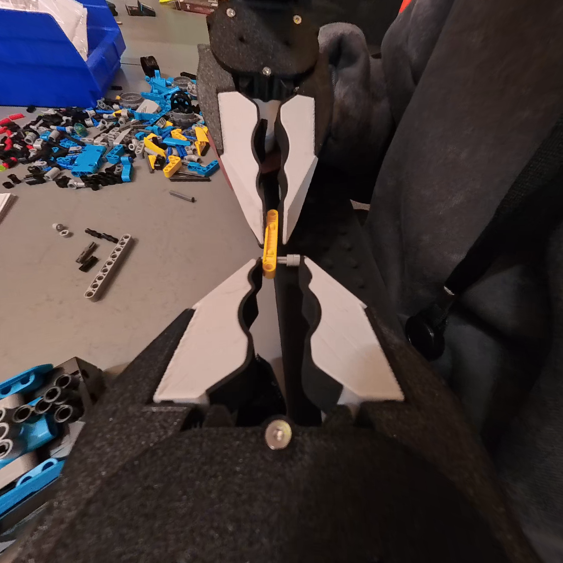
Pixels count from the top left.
Prompt: Depth comparison between the short grey pin @ (291, 260) and the long grey beam @ (109, 268): which is farther? Reply in plain English.
Response: Comparing how far the short grey pin @ (291, 260) and the long grey beam @ (109, 268) are from the camera, the farther is the long grey beam.

Prompt: Which one is closer up, the blue bin @ (54, 61) or the surface at (305, 110)? Reply in plain English.
Response: Of the blue bin @ (54, 61) and the surface at (305, 110), the lower depth value goes to the surface at (305, 110).

Prompt: Quick one: the thin yellow beam @ (271, 240) nearer the lens than the surface at (203, 174)? Reply YES or NO.
Response: YES

Prompt: What's the additional depth of the surface at (339, 81) compared with the surface at (296, 298)? Reply in plain English.
Response: The surface at (339, 81) is more remote from the camera than the surface at (296, 298) by 44 millimeters.

Prompt: If you measured straight from the blue bin @ (54, 61) to the long grey beam @ (109, 268) with a ruler, what would you get? Reply in plain English.
Response: Measured in 3D, the distance from the blue bin @ (54, 61) to the long grey beam @ (109, 268) is 331 millimeters.

Prompt: How far from the camera would you say the surface at (471, 175) is? Reply in plain English.
Response: Measured from the camera, the surface at (471, 175) is 143 millimeters away.

